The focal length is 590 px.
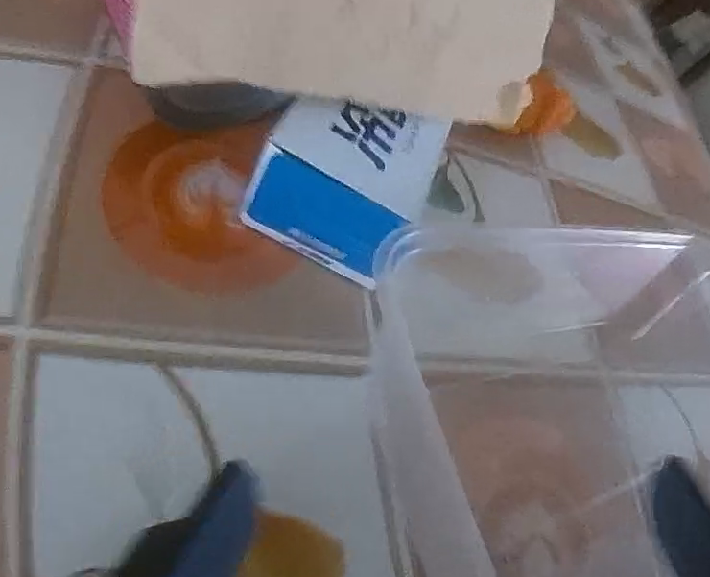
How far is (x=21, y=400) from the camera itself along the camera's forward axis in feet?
0.393

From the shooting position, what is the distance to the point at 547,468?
0.567 ft

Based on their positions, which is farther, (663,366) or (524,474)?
(663,366)

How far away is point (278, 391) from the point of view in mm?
150

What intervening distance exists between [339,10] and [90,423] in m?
0.119

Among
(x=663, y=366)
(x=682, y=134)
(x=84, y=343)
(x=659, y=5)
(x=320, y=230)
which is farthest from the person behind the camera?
(x=659, y=5)

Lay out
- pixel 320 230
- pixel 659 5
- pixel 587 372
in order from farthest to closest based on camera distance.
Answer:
pixel 659 5 > pixel 587 372 > pixel 320 230

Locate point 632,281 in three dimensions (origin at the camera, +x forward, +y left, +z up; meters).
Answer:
(0.244, -0.124, 0.004)

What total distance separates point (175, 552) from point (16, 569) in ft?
0.179

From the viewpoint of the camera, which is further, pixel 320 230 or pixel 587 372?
pixel 587 372

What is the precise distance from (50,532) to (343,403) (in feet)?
0.272

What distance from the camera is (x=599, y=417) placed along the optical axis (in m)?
0.194

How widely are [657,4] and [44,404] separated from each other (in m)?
1.556

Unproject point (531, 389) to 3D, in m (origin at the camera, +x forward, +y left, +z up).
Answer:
(0.187, -0.058, -0.033)

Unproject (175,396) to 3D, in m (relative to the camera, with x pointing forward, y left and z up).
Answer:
(0.137, 0.044, -0.025)

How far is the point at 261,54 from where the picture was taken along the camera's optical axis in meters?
0.133

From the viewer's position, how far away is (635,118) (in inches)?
13.46

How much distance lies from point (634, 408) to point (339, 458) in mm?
125

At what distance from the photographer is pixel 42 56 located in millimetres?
167

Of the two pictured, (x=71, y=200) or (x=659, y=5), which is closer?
(x=71, y=200)

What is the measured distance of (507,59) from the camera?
188 millimetres

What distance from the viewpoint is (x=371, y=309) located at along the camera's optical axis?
175mm

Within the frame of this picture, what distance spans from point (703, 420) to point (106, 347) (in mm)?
232
